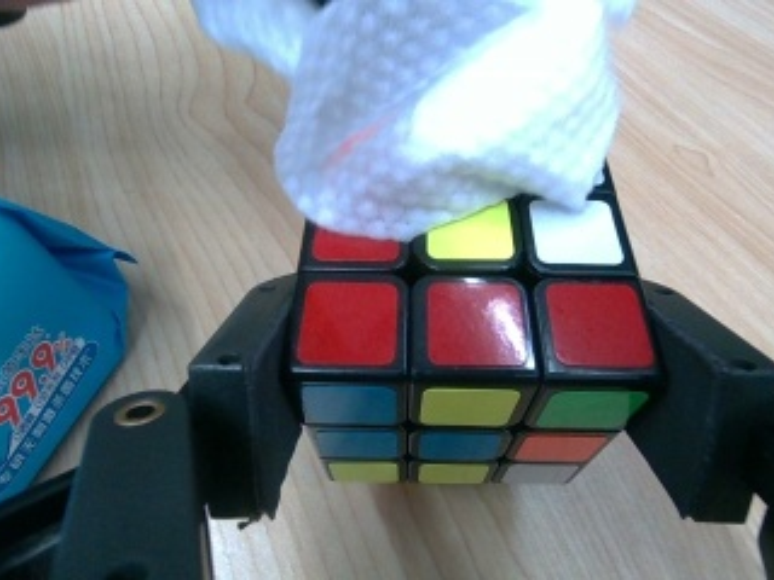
Prompt: Is it true that the wipe at pixel [8, 283] is anywhere but the right half of the image?
Response: yes

Prompt: With x growing to the right, is centre_x minus the wipe at pixel [8, 283]'s x less than zero?
Response: no

Prompt: Compared with the small multicoloured cube at pixel [475, 363], does the wipe at pixel [8, 283] need the focus ring turned more toward minimum focus?
Response: no

